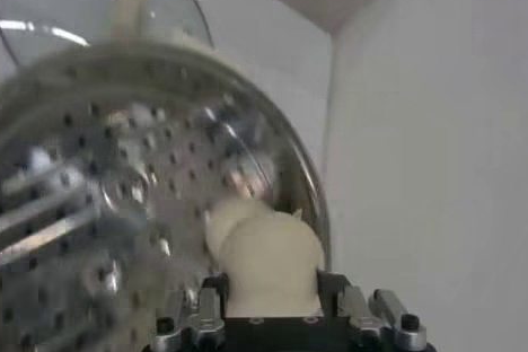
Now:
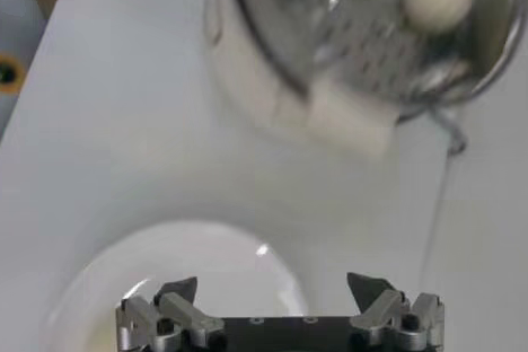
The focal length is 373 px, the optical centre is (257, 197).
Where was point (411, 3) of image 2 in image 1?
[212, 252]
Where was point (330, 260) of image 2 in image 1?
out of view
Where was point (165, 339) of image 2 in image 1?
on the gripper
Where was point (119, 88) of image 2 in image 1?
out of view
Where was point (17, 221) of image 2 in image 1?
out of view
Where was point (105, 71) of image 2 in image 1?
out of view
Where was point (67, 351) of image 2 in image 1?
out of view
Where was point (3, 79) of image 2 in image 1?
out of view
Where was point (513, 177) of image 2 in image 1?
out of view
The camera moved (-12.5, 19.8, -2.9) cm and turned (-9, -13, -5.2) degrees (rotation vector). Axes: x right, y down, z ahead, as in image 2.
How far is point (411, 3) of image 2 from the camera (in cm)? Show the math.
Same point in image 1: (212, 252)
Lens distortion: small
With the camera's turn undone = (212, 252) rotated by (9, 13, 5.2) degrees = (295, 192)
Parallax in y = 192 - 3 = 189 px
Pixels from centre = 192 - 197 = -5 px
Depth = (focal length * move down - pixels from centre * move ahead) / parallax = (373 * 19.8 - (-5) * (-2.9)) / 189 = (7385.4 - 14.5) / 189 = 7370.9 / 189 = 39.0 cm
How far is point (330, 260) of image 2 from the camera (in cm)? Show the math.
Same point in image 1: out of view, so can't triangulate
Estimated depth: about 52.4 cm
